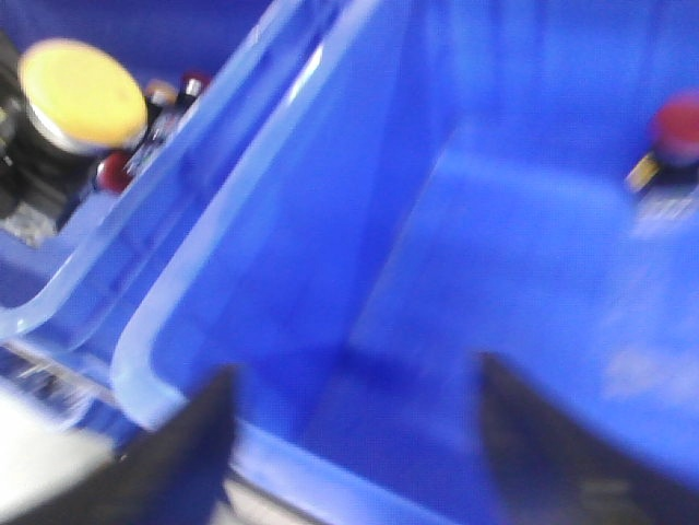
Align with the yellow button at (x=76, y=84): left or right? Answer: left
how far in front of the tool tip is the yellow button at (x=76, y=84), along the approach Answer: 7.6 cm
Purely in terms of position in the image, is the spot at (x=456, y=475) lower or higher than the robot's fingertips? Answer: lower
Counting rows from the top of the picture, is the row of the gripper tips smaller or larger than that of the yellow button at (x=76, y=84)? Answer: larger
